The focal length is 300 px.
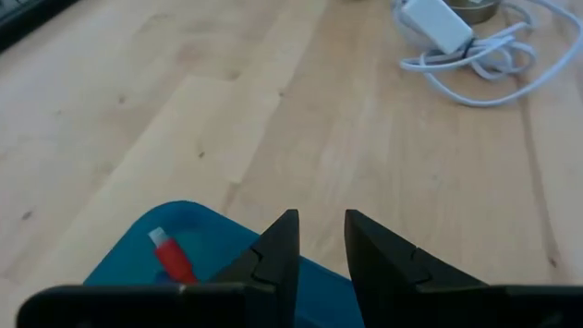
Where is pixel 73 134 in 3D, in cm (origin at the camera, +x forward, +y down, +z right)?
(24.2, -2.4, -17.7)

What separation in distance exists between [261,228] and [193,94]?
0.466ft

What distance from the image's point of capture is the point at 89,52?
1.013 ft

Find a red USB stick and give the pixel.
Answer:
(173,261)

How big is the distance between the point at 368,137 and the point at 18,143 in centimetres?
27.7

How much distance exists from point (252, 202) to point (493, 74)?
229 mm

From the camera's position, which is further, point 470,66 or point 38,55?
point 38,55

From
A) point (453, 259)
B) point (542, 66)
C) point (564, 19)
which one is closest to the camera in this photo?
point (453, 259)

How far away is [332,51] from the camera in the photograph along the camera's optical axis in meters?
0.29

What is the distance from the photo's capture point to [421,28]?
25.3 cm

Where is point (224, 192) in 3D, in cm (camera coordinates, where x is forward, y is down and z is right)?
(20.2, 1.9, -4.5)

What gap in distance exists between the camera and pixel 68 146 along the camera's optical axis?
0.23 meters

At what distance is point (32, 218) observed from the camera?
0.650ft

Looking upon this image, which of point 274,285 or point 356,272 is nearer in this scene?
point 274,285

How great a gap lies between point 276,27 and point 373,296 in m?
0.30

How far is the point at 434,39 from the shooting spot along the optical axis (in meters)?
0.26

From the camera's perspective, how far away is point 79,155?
228 millimetres

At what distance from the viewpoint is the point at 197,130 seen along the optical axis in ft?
0.78
